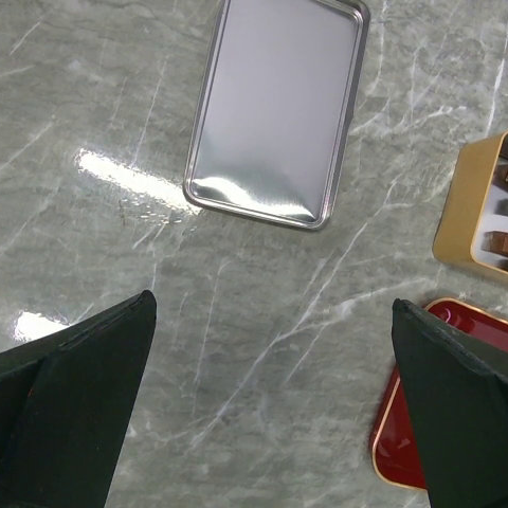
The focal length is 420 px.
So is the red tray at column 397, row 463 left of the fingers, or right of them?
Right
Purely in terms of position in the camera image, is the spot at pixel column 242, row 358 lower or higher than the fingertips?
Lower
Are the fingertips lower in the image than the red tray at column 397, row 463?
No
